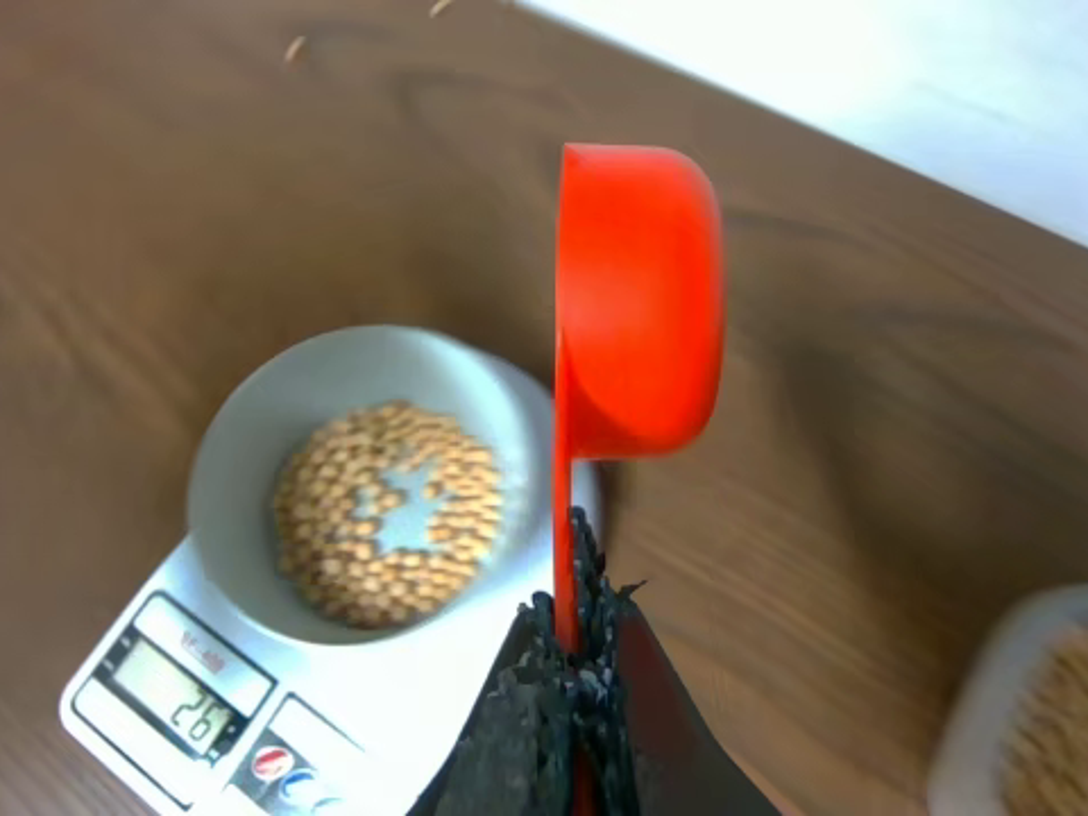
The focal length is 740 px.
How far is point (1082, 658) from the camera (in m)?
0.255
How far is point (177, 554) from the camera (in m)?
0.309
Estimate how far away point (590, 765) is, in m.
0.065
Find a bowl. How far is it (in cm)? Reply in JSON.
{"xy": [361, 366], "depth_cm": 29.2}
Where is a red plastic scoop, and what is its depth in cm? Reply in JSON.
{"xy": [642, 320], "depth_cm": 10.1}
